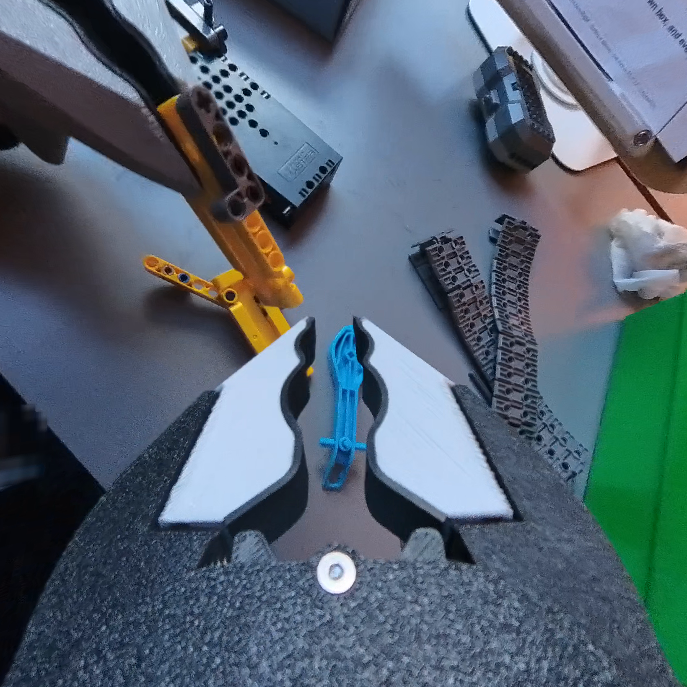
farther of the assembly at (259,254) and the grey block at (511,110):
The grey block
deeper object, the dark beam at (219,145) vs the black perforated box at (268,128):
The black perforated box
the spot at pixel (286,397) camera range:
93 millimeters
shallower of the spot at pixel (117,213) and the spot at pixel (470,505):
The spot at pixel (470,505)
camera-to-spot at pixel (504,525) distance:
62 millimeters
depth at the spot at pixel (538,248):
315 millimeters
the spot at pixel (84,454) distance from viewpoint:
155 millimeters
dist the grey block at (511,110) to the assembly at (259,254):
289 millimeters
